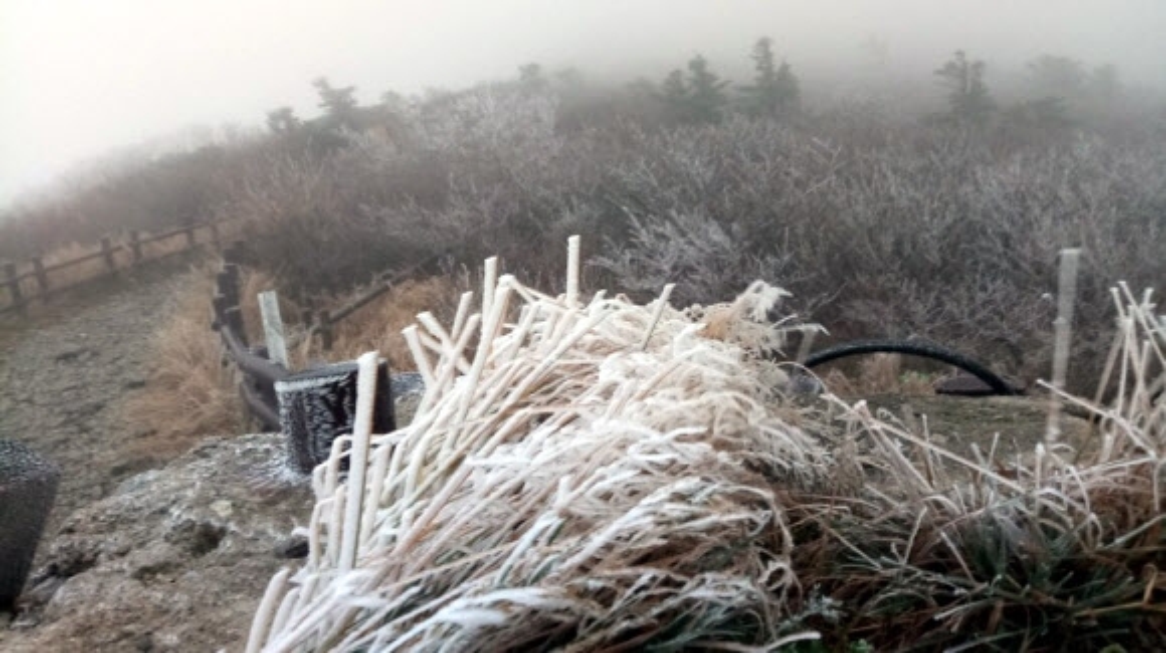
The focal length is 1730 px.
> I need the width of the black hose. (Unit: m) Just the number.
0.04
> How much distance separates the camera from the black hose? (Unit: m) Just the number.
4.84
